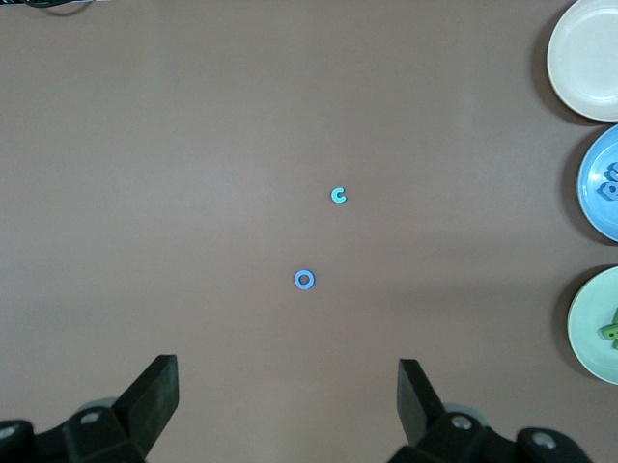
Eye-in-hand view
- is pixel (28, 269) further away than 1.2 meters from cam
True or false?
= false
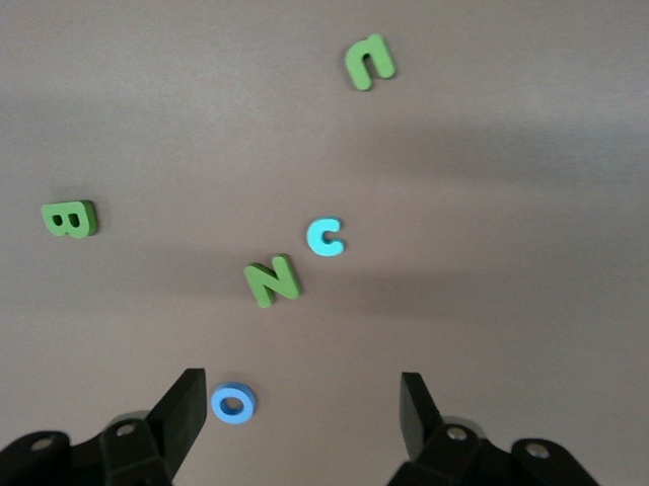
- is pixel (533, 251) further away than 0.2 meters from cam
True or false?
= true
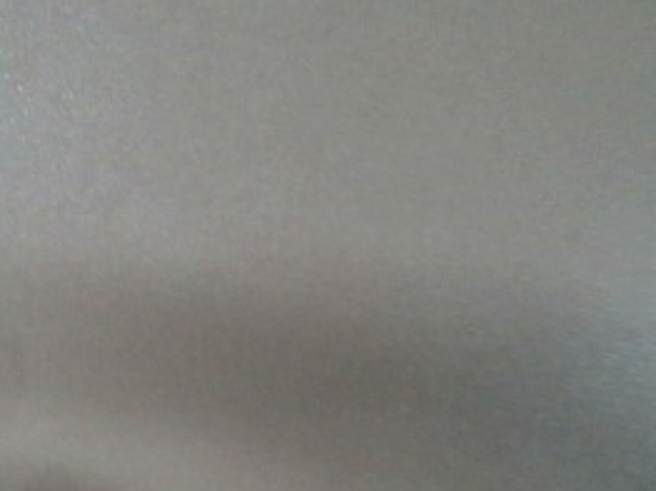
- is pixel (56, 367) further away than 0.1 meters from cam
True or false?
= true
